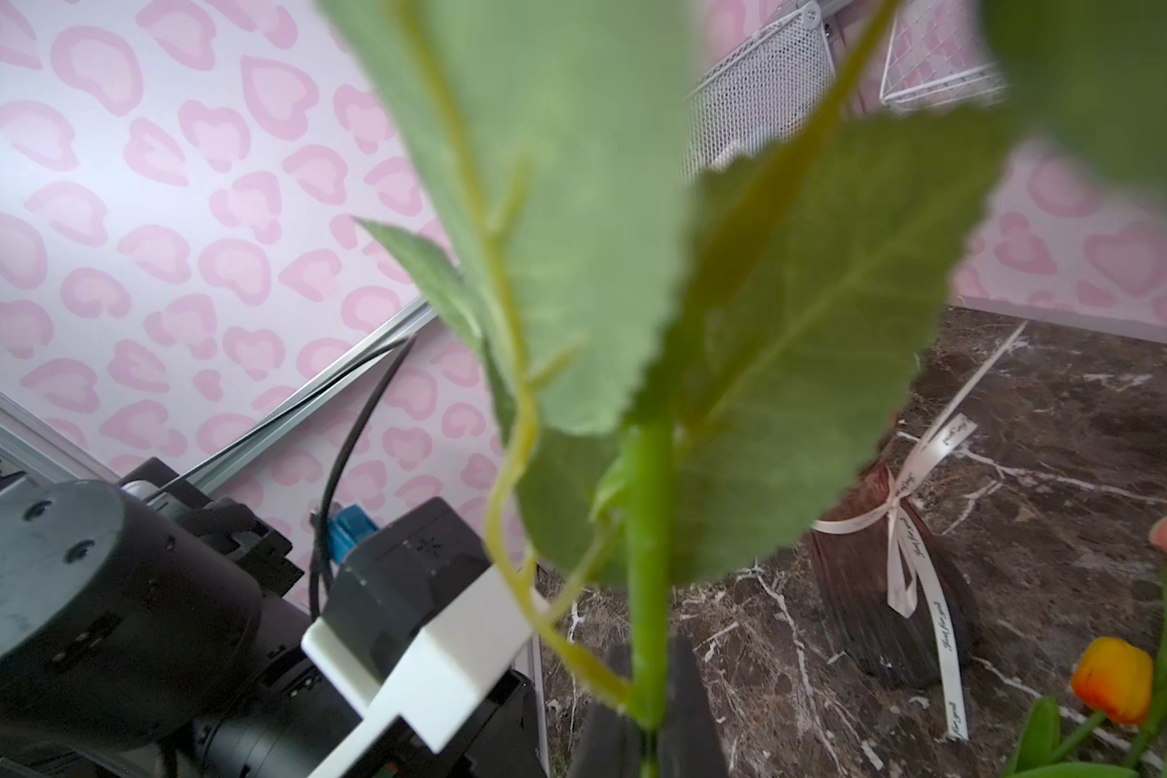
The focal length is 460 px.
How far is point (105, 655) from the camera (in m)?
0.116
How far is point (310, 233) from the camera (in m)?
0.544
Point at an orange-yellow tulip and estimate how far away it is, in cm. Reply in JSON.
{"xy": [1112, 676], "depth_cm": 27.4}
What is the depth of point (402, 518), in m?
0.116
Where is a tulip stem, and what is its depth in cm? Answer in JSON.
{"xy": [1090, 725], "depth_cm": 27.8}
